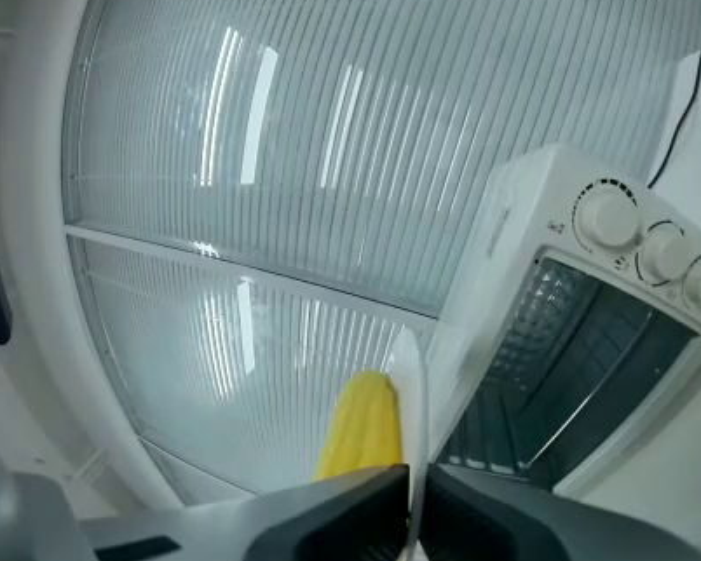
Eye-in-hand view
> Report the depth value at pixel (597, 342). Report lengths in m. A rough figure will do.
0.27 meters
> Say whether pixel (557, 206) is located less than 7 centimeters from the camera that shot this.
Nope
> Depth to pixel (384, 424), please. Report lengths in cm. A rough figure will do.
12 centimeters
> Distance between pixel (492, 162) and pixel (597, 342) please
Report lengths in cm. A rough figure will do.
33 centimeters
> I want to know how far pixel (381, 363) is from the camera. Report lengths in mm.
562 millimeters
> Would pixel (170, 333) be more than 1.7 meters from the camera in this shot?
Nope
